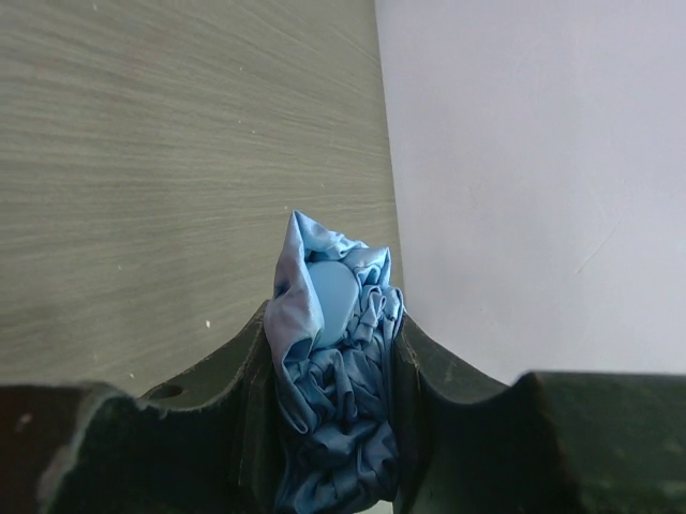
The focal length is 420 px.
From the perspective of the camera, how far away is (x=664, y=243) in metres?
0.67

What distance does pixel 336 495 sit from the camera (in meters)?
0.10

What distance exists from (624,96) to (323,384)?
779 millimetres

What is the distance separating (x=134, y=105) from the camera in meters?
0.32

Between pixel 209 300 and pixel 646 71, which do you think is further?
pixel 646 71

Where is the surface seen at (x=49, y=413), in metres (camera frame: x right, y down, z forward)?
(-0.023, 0.012, 0.032)

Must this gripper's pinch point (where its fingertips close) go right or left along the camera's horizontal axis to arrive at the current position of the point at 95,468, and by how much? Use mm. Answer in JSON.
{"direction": "left", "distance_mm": 18}

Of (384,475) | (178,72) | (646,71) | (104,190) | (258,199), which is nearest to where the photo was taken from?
(384,475)

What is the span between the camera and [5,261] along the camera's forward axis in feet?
0.77

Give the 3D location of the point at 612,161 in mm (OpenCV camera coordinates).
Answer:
(443, -162, 687)

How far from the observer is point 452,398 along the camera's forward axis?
2.44 inches

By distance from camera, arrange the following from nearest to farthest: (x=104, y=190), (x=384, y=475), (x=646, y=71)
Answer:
(x=384, y=475), (x=104, y=190), (x=646, y=71)

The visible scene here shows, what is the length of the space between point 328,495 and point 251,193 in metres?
0.37

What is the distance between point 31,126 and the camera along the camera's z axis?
0.25m

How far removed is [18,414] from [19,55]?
0.31 meters

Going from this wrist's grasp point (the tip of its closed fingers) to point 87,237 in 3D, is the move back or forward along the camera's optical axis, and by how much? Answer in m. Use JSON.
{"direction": "forward", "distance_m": 0.129}

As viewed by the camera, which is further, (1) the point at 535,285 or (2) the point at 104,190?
(1) the point at 535,285

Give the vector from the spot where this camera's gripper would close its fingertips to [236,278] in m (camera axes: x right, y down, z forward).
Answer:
(-0.100, 0.001, 0.256)

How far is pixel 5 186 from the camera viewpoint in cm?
23.8

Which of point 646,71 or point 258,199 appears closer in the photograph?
point 258,199

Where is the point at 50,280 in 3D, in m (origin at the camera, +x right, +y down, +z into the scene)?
(-0.181, 0.013, 0.256)

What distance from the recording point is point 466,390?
7.0cm

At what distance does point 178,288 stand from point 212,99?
181mm

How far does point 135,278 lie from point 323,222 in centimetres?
28.9

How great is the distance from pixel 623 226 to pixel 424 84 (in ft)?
1.41

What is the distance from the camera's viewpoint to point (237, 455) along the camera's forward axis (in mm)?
71

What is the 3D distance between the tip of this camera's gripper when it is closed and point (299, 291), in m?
0.04
